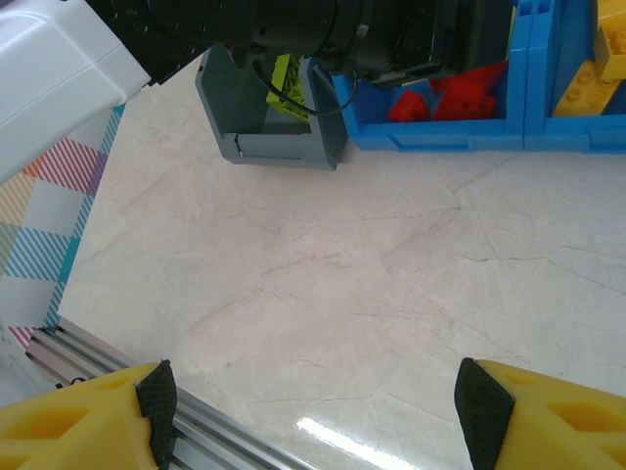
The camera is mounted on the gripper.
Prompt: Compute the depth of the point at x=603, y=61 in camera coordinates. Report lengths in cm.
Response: 29.2 centimeters or so.

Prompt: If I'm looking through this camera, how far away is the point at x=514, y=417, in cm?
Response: Maybe 6.8 centimeters.

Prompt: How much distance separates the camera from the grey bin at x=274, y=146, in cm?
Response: Depth: 42.1 centimeters.

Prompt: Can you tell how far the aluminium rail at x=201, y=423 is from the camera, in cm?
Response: The camera is 46.1 centimeters from the aluminium rail at x=201, y=423.

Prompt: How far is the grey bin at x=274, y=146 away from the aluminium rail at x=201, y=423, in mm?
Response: Approximately 339 millimeters.

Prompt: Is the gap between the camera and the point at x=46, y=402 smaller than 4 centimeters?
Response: no

